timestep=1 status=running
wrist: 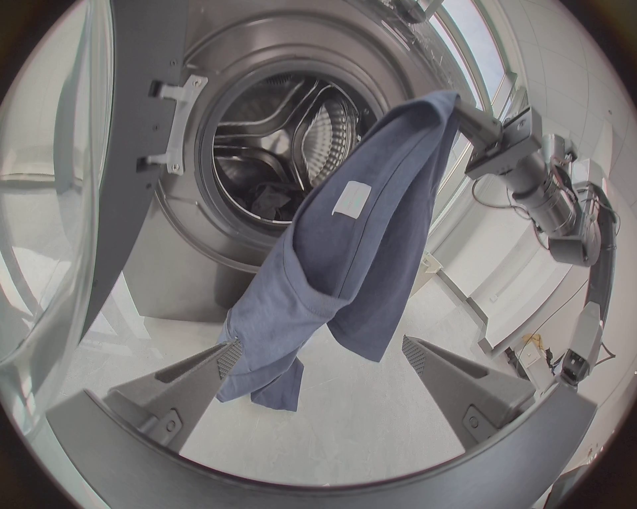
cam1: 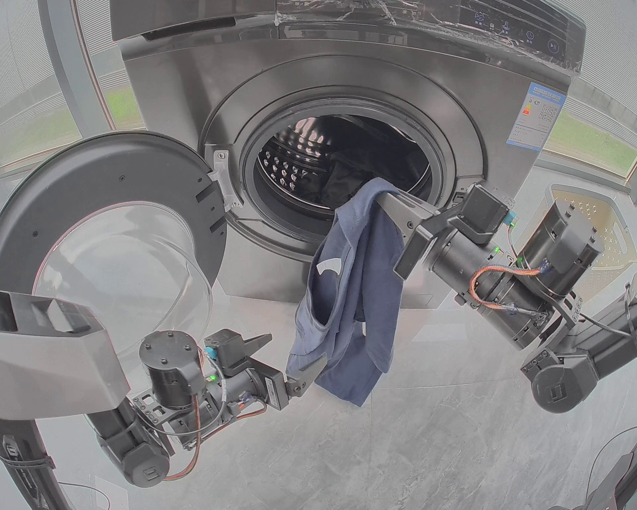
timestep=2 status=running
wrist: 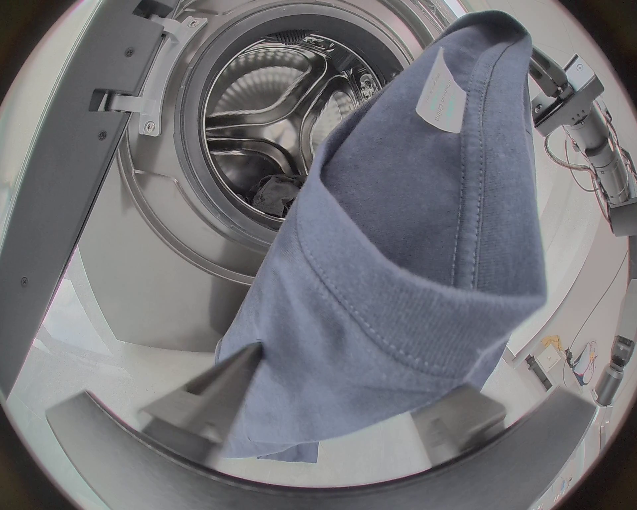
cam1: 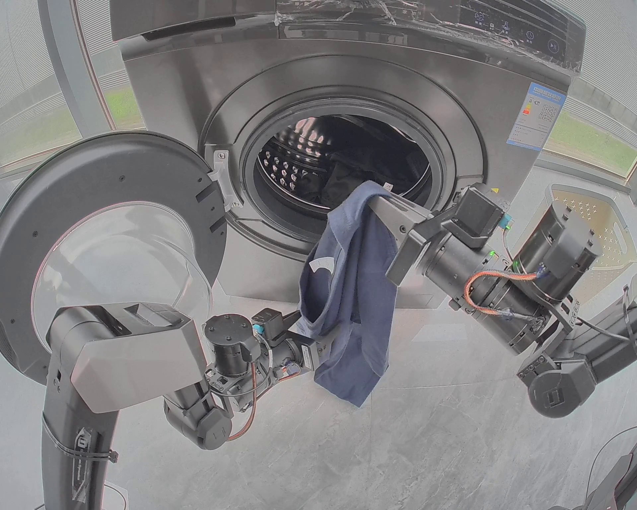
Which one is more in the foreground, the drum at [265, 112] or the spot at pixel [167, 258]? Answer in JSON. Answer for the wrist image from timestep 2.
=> {"answer": "spot at pixel [167, 258]"}
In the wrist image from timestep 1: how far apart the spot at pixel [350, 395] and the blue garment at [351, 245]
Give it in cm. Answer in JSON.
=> {"answer_cm": 53.8}
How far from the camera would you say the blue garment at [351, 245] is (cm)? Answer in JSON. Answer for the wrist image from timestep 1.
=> {"answer_cm": 13.7}
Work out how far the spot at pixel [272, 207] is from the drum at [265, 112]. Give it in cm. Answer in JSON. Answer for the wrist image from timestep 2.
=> {"answer_cm": 26.9}
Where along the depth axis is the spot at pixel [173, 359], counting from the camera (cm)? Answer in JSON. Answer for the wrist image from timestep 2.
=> {"answer_cm": 25.7}
